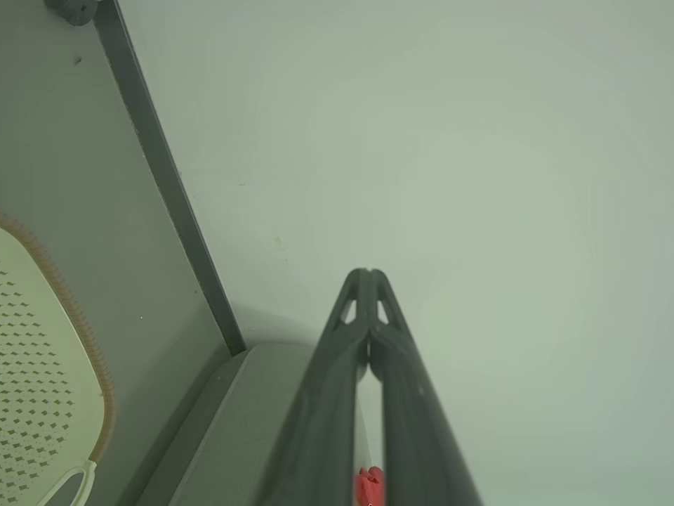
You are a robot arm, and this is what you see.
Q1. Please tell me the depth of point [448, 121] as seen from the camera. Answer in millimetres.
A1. 338 mm

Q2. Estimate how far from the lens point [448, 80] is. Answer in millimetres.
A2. 326 mm

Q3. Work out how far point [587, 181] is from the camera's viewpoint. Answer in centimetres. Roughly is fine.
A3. 31 cm

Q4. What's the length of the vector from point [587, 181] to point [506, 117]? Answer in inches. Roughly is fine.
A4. 4 in

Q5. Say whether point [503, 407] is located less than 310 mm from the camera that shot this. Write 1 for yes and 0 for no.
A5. 0

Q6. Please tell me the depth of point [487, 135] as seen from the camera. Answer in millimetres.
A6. 329 mm

